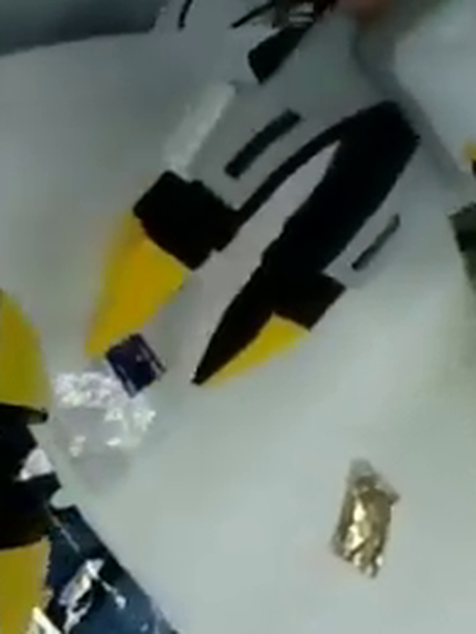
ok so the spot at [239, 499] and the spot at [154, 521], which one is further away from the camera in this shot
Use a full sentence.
Comparing the spot at [154, 521] and the spot at [239, 499], the more distant object is the spot at [239, 499].
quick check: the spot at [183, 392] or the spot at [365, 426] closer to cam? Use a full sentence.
In this photo, of the spot at [183, 392] and the spot at [365, 426], the one closer to the camera is the spot at [183, 392].
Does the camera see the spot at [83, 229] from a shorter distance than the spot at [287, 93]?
No
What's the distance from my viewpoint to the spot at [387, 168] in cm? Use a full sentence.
The distance from the camera to the spot at [387, 168] comes out to 16.7 centimetres.
